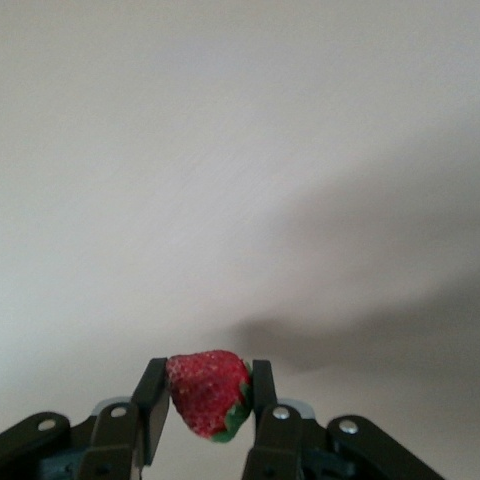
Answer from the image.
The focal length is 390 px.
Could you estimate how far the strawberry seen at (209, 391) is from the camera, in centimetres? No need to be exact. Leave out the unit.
13
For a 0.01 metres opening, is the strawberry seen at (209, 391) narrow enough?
no
